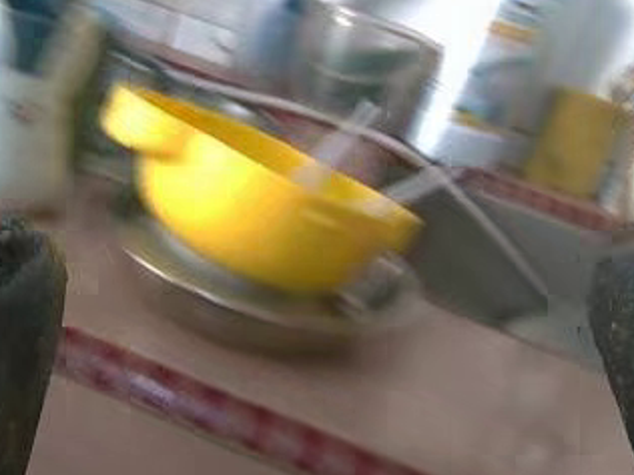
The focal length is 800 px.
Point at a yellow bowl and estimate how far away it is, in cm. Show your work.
Location: (215, 181)
Opposite edges: (103, 123), (364, 264)
Span in the image = √((364 − 103)² + (264 − 123)²) = 297 px
Actual span ≈ 11.9 cm
Depth = focal length × actual span ÷ span in the image = 800 × 11.9 ÷ 297 = 32.1 cm
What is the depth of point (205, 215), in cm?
31.7
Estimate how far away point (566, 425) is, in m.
0.349
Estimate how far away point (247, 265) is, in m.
0.318
